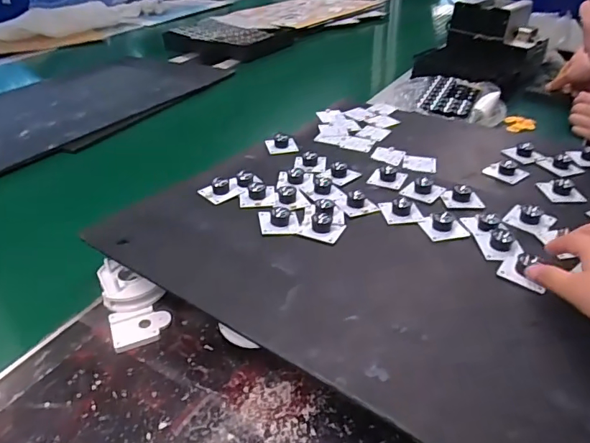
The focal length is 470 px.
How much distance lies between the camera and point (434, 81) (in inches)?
37.17

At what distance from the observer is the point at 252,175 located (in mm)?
582

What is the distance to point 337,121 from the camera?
2.540ft

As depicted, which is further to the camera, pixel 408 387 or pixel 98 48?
pixel 98 48

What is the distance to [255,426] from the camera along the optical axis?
1.210 feet

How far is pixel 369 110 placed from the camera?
32.00 inches

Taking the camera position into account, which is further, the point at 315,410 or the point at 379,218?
the point at 379,218

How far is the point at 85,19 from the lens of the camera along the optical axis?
1577 millimetres

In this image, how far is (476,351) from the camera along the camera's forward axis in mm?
371

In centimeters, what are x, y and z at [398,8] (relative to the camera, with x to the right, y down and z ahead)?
(46.9, -96.5, 214.9)

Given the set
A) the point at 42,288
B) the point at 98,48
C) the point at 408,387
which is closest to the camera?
the point at 408,387

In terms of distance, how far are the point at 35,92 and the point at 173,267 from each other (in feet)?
2.66

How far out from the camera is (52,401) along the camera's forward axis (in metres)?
0.39

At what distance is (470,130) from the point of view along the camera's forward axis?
0.78 metres

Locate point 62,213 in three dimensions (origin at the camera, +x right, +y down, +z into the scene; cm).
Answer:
(-42.1, -1.5, 83.6)

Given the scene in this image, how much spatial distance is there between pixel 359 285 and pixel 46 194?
0.63m

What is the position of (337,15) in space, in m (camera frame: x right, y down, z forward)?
(0.137, -0.669, 1.528)

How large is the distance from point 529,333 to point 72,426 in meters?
0.38

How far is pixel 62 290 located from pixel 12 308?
0.273 feet

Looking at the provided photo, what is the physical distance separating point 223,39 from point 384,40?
3.947 feet

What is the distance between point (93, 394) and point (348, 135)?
0.51 meters

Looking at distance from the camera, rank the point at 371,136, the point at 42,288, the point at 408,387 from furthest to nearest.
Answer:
the point at 42,288 > the point at 371,136 > the point at 408,387

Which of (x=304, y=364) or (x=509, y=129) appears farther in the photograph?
(x=509, y=129)
